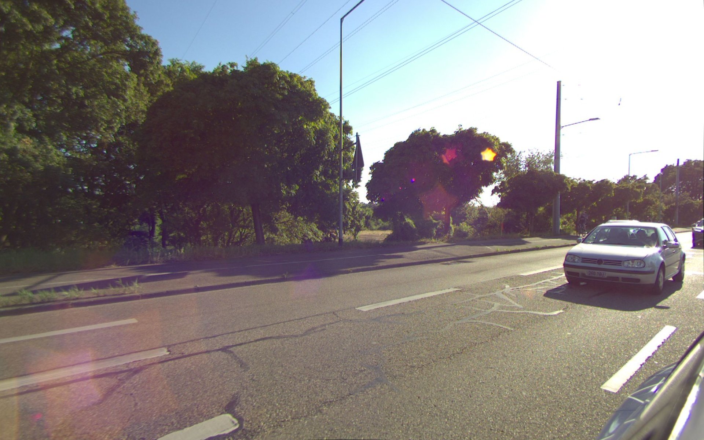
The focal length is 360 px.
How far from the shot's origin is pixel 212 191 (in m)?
11.6

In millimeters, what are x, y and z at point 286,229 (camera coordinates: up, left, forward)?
(-705, 3344, 19948)

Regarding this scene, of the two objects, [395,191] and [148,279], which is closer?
[148,279]

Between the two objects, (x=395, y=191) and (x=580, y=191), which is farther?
(x=580, y=191)

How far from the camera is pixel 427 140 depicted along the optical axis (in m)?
16.3

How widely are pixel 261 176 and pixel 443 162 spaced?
9.52 meters

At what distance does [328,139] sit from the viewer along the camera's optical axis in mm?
12901

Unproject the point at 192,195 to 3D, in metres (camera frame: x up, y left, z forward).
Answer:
(0.60, 4.77, 11.24)

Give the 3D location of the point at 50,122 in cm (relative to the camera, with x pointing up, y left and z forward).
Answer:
(323, 1066, 1306)

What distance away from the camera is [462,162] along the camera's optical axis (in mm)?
16563

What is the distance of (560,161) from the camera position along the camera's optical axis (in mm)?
27938

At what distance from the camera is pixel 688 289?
7.59 meters

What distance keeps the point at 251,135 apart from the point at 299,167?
2473 mm

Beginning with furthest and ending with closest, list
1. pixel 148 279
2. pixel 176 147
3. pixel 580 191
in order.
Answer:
pixel 580 191
pixel 176 147
pixel 148 279

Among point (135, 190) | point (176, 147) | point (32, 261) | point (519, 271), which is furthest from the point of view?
point (135, 190)

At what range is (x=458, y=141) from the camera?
16.8m

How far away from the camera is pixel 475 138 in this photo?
16.3 metres

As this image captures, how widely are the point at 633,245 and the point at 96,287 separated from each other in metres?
10.8

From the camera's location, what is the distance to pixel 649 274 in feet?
23.4

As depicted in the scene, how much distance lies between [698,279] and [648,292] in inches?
127

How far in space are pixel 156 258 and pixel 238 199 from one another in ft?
10.1

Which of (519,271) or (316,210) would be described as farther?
(316,210)

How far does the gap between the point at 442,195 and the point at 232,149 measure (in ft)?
36.2
